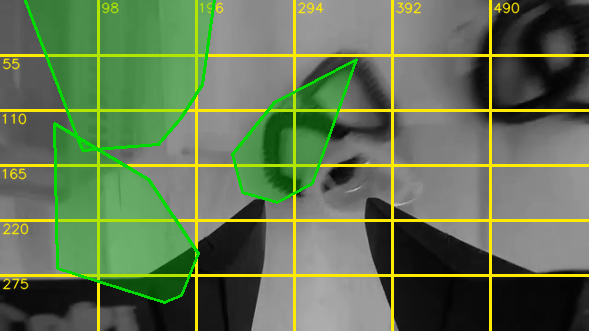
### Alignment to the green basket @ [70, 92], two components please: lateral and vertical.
10.6 centimeters left, 4.0 centimeters up.

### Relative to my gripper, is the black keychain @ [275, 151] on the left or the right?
Left.

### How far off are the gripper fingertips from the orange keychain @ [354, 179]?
5.8 centimeters.

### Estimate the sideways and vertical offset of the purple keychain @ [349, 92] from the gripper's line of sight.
2.0 centimeters right, 3.5 centimeters up.

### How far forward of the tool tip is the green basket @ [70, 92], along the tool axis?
3.3 centimeters.

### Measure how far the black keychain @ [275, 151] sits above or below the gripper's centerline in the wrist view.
0.4 centimeters up.

